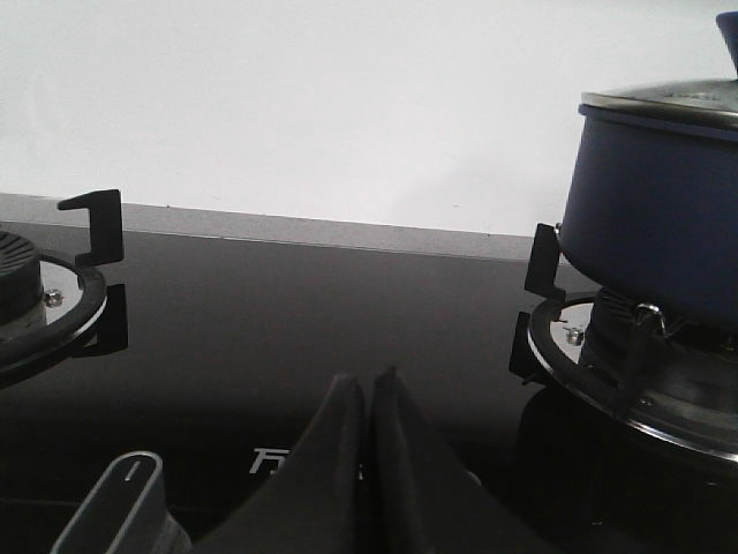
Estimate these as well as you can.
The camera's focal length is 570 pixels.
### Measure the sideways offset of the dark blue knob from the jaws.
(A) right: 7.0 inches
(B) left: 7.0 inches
(A)

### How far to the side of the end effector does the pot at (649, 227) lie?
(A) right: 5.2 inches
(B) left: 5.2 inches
(A)

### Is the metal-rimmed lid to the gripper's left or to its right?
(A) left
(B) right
(B)

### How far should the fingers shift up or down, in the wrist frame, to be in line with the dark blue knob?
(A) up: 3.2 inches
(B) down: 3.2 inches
(A)

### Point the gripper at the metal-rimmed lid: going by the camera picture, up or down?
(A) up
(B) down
(A)

